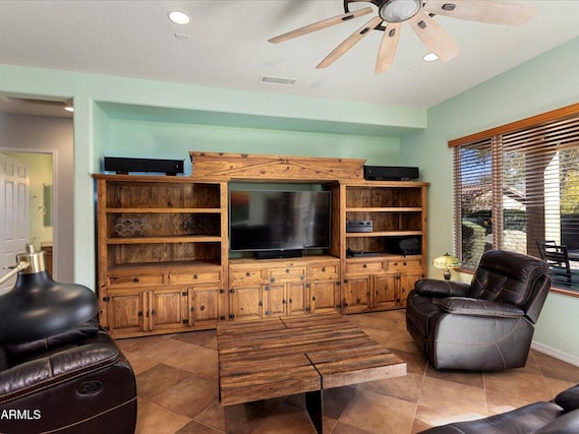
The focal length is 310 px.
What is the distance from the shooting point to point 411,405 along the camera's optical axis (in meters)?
2.15

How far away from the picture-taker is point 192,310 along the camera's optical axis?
11.7ft

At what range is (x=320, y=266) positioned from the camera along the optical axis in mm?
3955

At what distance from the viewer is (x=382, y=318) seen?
12.8ft

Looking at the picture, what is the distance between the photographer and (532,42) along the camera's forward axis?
269 centimetres

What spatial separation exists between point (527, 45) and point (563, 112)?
2.20 ft

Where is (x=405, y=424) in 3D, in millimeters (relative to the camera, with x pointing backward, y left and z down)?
(-1956, -727, 1299)

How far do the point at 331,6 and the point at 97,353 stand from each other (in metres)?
2.61

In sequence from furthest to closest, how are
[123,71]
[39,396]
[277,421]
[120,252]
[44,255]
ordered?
1. [120,252]
2. [123,71]
3. [277,421]
4. [39,396]
5. [44,255]

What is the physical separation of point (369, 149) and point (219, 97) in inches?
94.3

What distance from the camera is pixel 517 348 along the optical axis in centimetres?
249

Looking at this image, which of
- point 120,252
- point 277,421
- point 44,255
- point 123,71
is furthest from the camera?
point 120,252

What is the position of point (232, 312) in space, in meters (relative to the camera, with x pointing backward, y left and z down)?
(-3.67, 0.66, 1.11)

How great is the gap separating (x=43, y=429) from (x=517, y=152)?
14.0ft

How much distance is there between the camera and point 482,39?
8.61 ft

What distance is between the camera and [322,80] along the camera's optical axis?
11.4ft

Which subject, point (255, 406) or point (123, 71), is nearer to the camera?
point (255, 406)

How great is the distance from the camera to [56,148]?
4362 millimetres

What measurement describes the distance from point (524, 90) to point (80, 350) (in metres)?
4.17

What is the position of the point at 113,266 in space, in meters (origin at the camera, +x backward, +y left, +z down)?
(-3.61, 2.00, 0.57)

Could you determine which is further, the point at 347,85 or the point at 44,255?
the point at 347,85

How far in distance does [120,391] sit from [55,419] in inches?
11.1

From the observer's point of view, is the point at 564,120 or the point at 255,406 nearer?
the point at 255,406
